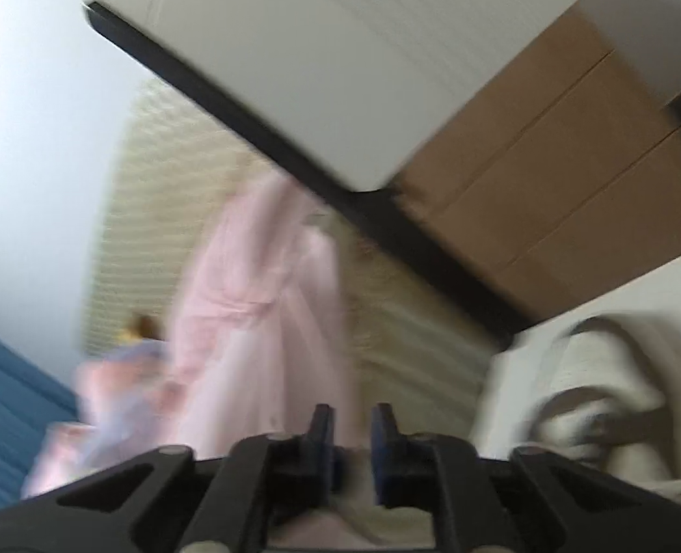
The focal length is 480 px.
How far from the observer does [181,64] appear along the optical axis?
354 mm

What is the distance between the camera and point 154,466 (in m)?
0.076

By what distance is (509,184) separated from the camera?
0.645 meters

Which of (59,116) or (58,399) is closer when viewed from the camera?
(59,116)

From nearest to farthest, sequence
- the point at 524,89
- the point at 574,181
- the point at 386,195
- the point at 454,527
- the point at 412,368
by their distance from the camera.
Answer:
1. the point at 454,527
2. the point at 386,195
3. the point at 524,89
4. the point at 574,181
5. the point at 412,368

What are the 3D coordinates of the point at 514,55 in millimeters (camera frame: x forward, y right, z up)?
(246, 99, 128)

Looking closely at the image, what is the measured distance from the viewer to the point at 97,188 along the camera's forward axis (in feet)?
4.752

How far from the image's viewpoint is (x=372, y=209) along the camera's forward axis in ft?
1.269

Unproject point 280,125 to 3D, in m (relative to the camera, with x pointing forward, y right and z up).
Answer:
(0.362, -0.047, 0.117)

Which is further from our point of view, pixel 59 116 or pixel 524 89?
pixel 59 116

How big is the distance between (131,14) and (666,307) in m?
0.461

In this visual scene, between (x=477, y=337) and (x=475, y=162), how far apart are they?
0.327m

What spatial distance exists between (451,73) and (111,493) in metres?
0.280

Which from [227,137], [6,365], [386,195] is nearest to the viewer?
[386,195]

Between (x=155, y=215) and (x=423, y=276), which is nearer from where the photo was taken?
(x=423, y=276)

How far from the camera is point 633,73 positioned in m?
0.479

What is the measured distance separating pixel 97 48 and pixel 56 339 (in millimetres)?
1740

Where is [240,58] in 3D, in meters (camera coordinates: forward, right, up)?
(0.330, -0.074, 0.162)

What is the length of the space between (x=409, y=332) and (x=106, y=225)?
111.9cm

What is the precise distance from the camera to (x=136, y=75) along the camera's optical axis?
1.140 metres

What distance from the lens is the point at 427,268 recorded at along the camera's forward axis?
39.7 centimetres

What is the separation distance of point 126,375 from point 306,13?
1.186m

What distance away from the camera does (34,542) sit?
0.051 m
